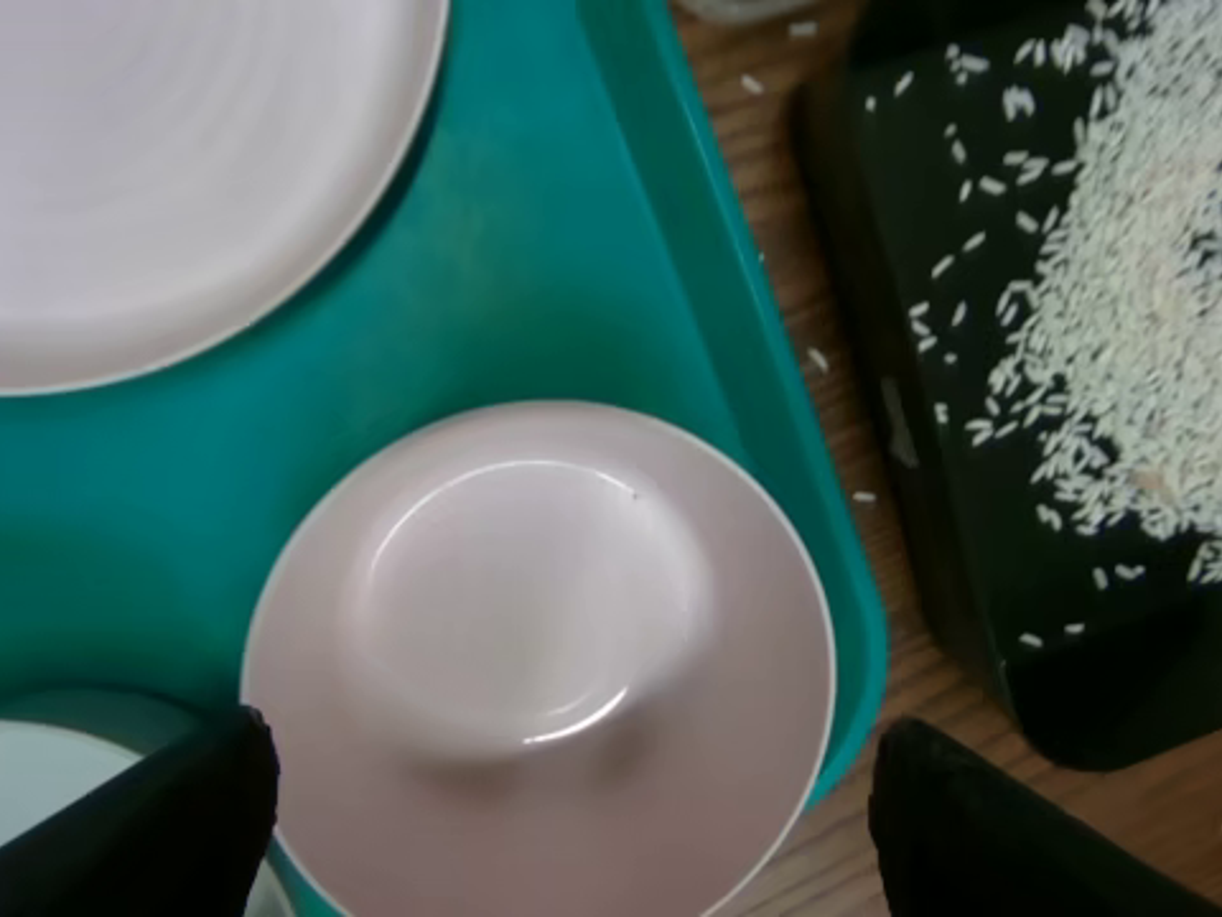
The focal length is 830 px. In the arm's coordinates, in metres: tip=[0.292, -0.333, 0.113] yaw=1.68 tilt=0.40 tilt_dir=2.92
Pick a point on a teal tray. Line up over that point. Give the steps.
Teal tray: pixel (16, 533)
Going straight down, the gripper lands at: (511, 558)
Gap right in the image ≈ -0.117 m
Gap up in the image ≈ 0.007 m
Image right, in the arm's axes = (cos(yaw), sin(yaw)) = (cos(1.68), sin(1.68)) = (-0.109, 0.994)
Image up, in the arm's axes = (-sin(yaw), cos(yaw)) = (-0.994, -0.109)
Move = gap right * image right + gap up * image up = -0.117 * (-0.109, 0.994) + 0.007 * (-0.994, -0.109) = (0.006, -0.117) m
Goal = tip + move = (0.292, -0.333) + (0.006, -0.117) = (0.298, -0.450) m
Length of the move = sqrt(0.006^2 + (-0.117)^2) = 0.117 m
Lined up already (within 0.02 m)? 0.117 >= 0.02, so no
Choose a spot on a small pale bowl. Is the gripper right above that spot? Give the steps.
Small pale bowl: pixel (535, 635)
Going straight down, the gripper lands at: (511, 558)
Gap right in the image ≈ 0.007 m
Gap up in the image ≈ -0.020 m
Image right, in the arm's axes = (cos(yaw), sin(yaw)) = (cos(1.68), sin(1.68)) = (-0.109, 0.994)
Image up, in the arm's axes = (-sin(yaw), cos(yaw)) = (-0.994, -0.109)
Move = gap right * image right + gap up * image up = 0.007 * (-0.109, 0.994) + (-0.020) * (-0.994, -0.109) = (0.019, 0.009) m
Goal = tip + move = (0.292, -0.333) + (0.019, 0.009) = (0.311, -0.324) m
Length of the move = sqrt(0.019^2 + 0.009^2) = 0.021 m
Lined up (within 0.02 m)? 0.021 >= 0.02, so no
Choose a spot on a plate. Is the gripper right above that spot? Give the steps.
Plate: pixel (42, 154)
Going straight down, the gripper lands at: (511, 558)
Gap right in the image ≈ -0.106 m
Gap up in the image ≈ 0.094 m
Image right, in the arm's axes = (cos(yaw), sin(yaw)) = (cos(1.68), sin(1.68)) = (-0.109, 0.994)
Image up, in the arm's axes = (-sin(yaw), cos(yaw)) = (-0.994, -0.109)
Move = gap right * image right + gap up * image up = -0.106 * (-0.109, 0.994) + 0.094 * (-0.994, -0.109) = (-0.082, -0.116) m
Goal = tip + move = (0.292, -0.333) + (-0.082, -0.116) = (0.210, -0.449) m
Length of the move = sqrt((-0.082)^2 + (-0.116)^2) = 0.142 m
Lined up (within 0.02 m)? 0.142 >= 0.02, so no
